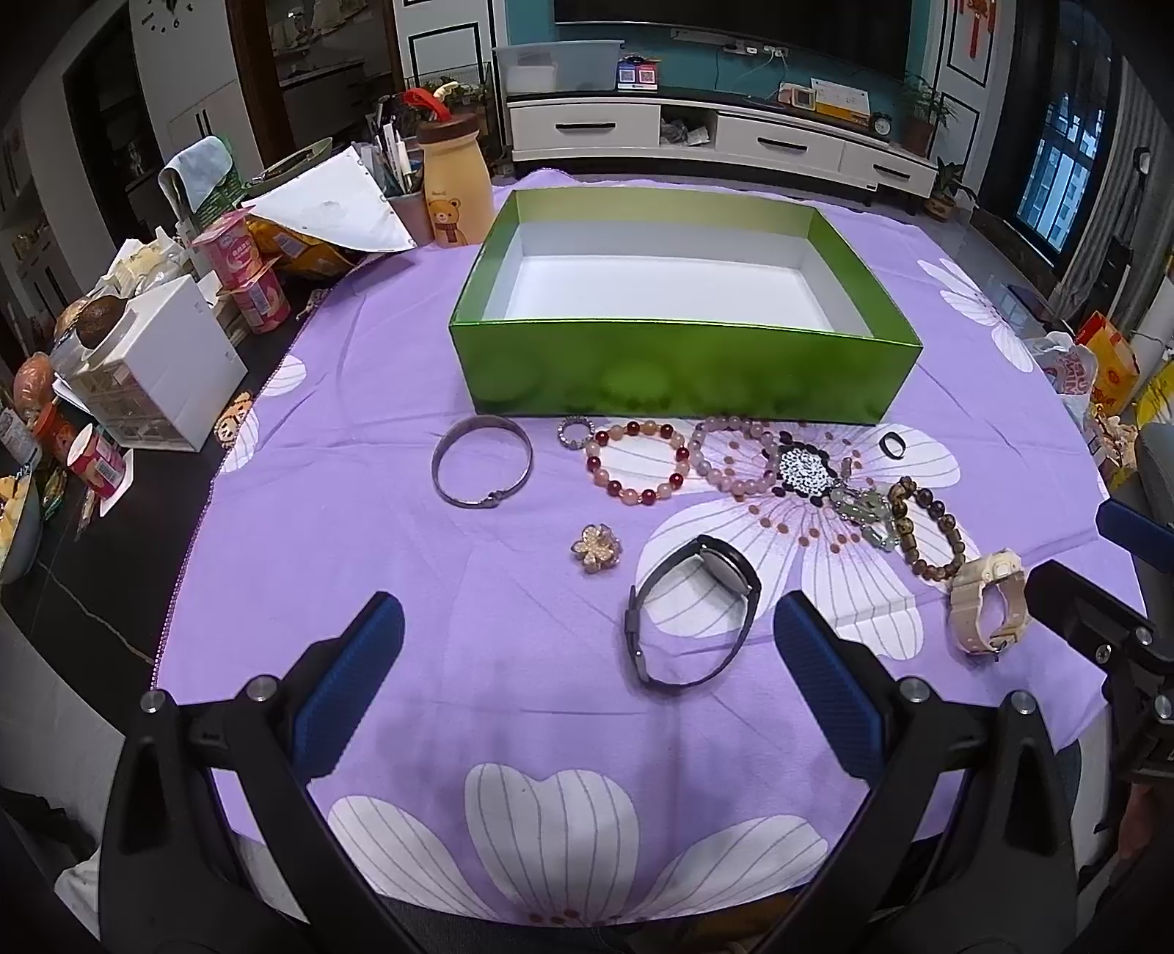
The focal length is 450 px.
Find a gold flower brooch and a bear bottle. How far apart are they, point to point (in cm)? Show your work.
Gold flower brooch: at (596, 547), depth ≈ 21.6 cm
Bear bottle: at (456, 183), depth ≈ 36.7 cm
Gap in the image plane ≈ 34.3 cm
Depth gap = 36.7 - 21.6 = 15.1 cm
Total distance = sqrt(gap in the image plane^2 + depth gap^2) = sqrt(34.3^2 + 15.1^2) = 37.5 cm
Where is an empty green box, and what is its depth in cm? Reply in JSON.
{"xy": [682, 366], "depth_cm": 24.0}
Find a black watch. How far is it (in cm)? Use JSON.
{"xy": [690, 616], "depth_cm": 20.6}
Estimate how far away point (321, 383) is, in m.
0.31
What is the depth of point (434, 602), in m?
0.21
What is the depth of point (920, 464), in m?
0.25
